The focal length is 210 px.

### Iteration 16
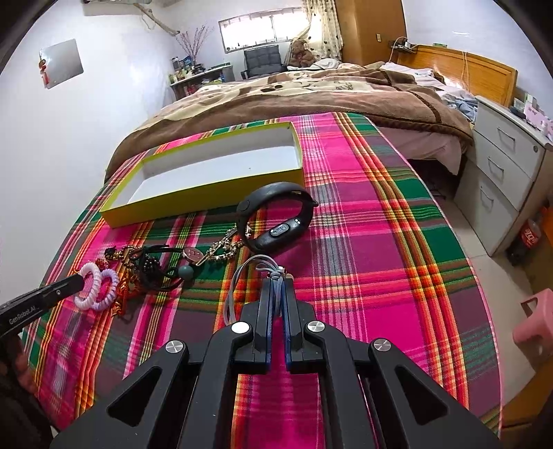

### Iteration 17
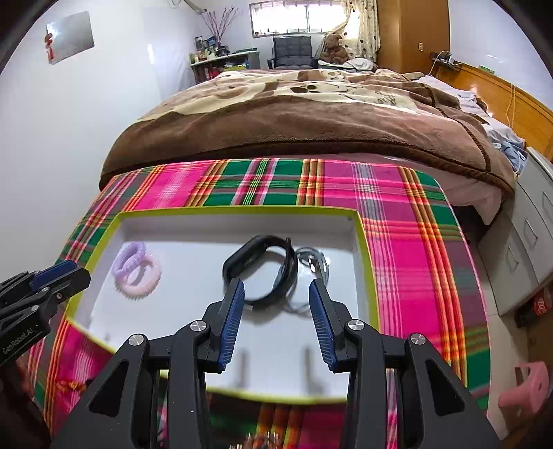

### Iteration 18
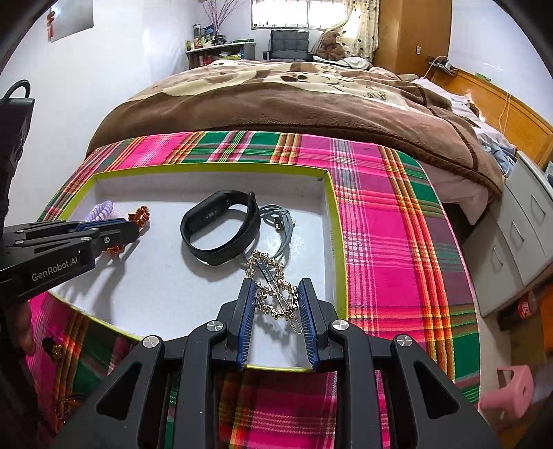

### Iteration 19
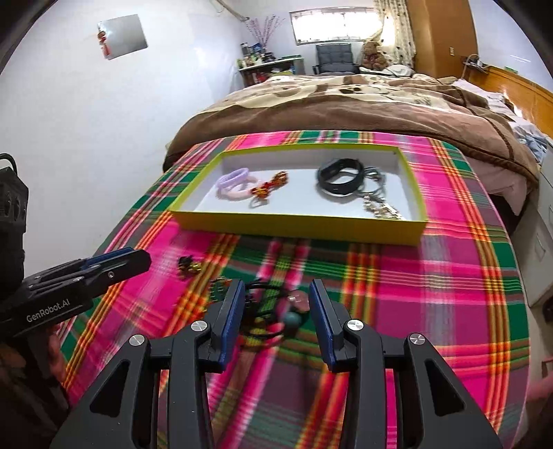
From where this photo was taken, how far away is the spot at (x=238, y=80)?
around 84.4 inches
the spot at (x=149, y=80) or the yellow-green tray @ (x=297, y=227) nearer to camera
the yellow-green tray @ (x=297, y=227)
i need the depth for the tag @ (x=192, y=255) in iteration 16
around 6.7 inches
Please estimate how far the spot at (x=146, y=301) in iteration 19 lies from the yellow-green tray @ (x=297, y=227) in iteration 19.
around 7.0 inches
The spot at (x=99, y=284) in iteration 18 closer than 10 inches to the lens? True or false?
true
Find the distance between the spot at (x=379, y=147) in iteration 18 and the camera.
around 10.4 inches
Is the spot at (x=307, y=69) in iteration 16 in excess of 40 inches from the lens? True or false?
true
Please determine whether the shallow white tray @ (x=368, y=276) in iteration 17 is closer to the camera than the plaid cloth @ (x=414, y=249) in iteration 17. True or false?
true
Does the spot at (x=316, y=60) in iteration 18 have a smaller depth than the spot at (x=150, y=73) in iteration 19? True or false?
false
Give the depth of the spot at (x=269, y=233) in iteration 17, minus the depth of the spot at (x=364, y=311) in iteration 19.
2.4 inches
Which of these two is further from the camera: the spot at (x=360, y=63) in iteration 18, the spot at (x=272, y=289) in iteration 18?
the spot at (x=360, y=63) in iteration 18
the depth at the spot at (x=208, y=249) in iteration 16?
around 7.4 inches
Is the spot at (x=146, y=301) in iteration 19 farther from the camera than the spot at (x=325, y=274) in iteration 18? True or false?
true
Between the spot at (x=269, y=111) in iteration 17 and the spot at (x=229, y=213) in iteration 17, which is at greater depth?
the spot at (x=269, y=111) in iteration 17
